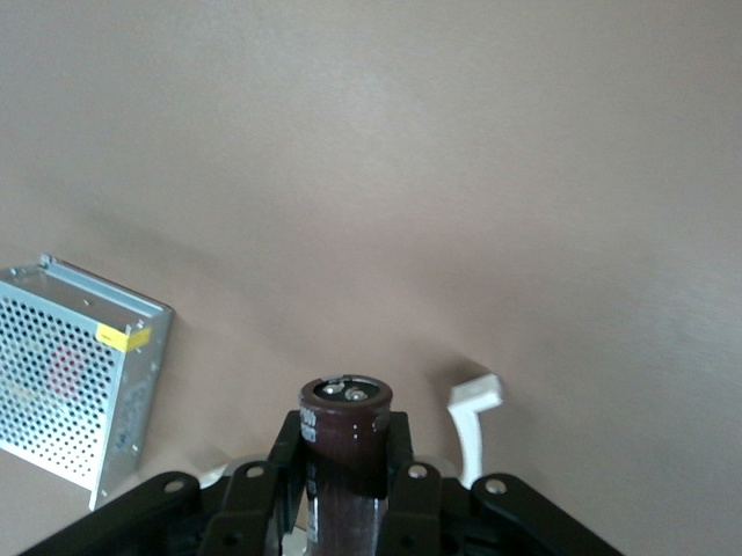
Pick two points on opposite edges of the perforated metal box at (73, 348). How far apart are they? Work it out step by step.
Physical size ≈ 12.5 cm
Edges: (45, 469), (91, 273)
Size in pixels = √((91 - 45)² + (469 - 273)²) = 201 px
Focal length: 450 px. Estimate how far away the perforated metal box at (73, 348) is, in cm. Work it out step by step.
Distance = focal length · physical size / size in pixels = 450 · 12.5 / 201 = 28.0 cm
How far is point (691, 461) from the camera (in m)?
0.236
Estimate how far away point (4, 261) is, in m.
0.293
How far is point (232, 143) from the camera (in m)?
0.248
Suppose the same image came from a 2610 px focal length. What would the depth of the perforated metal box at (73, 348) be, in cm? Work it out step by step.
Distance = focal length · physical size / size in pixels = 2610 · 12.5 / 201 = 162.3 cm
